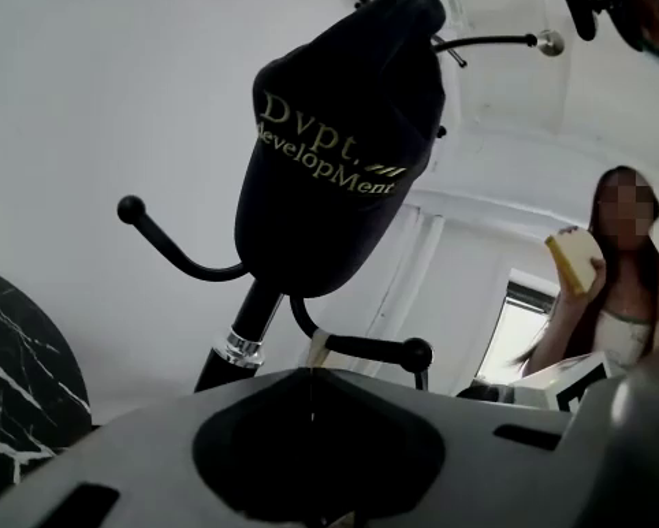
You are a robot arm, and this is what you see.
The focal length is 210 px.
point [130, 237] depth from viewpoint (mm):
461
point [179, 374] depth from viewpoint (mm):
697
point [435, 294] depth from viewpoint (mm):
1400
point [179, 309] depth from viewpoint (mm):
648
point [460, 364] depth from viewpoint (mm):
1220
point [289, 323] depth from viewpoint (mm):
1260
